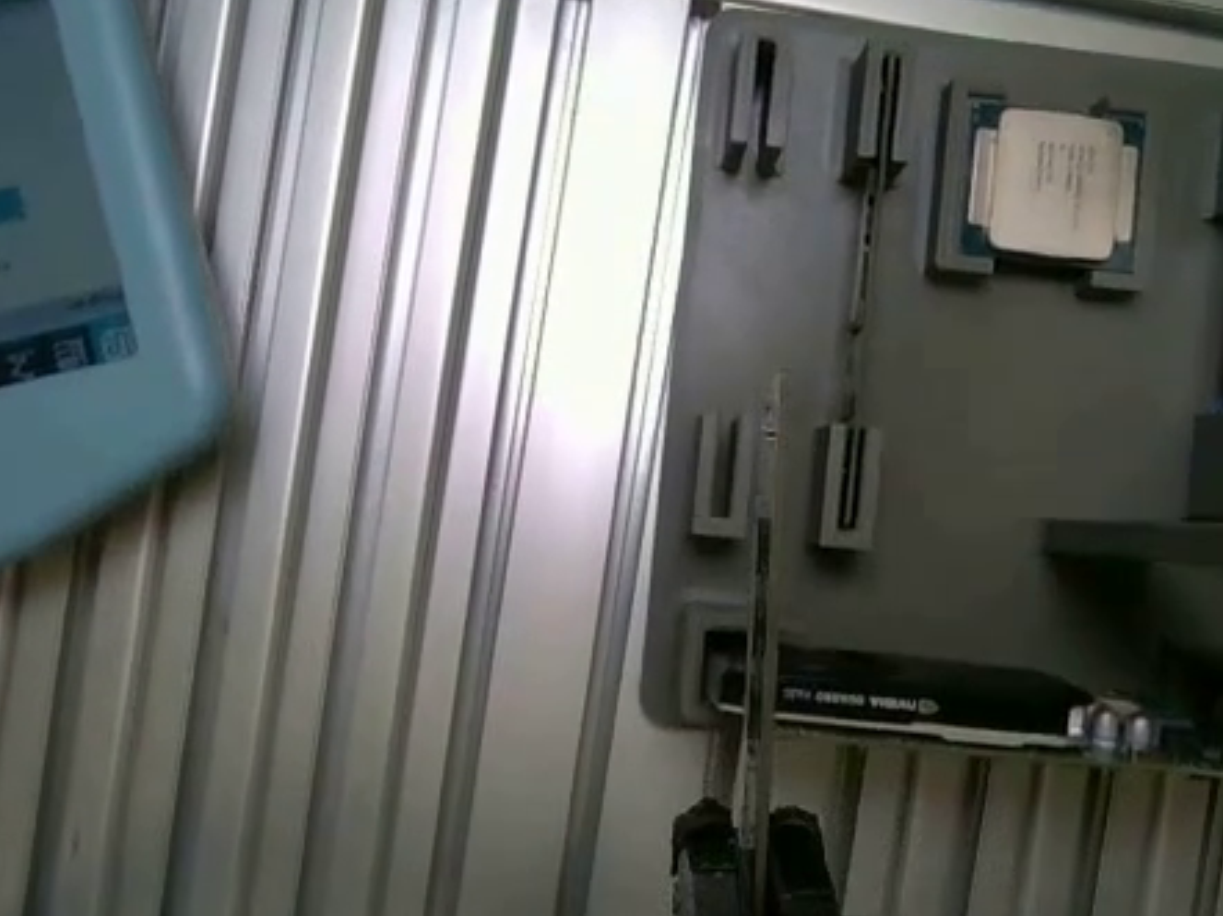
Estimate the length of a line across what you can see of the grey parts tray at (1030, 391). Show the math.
Actual size ≈ 15.9 cm
Edge pixels: (674, 363), (1191, 425)
Apparent size = √((1191 − 674)² + (425 − 363)²) = 521 px
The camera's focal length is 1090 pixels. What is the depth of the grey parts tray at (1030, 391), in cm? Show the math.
Distance = focal length × actual size ÷ apparent size = 1090 × 15.9 ÷ 521 = 33.3 cm
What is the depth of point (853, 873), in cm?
33.7
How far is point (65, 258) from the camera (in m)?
0.287
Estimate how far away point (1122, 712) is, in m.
0.266
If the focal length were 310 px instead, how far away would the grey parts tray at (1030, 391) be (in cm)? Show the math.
Distance = focal length × actual size ÷ apparent size = 310 × 15.9 ÷ 521 = 9.5 cm
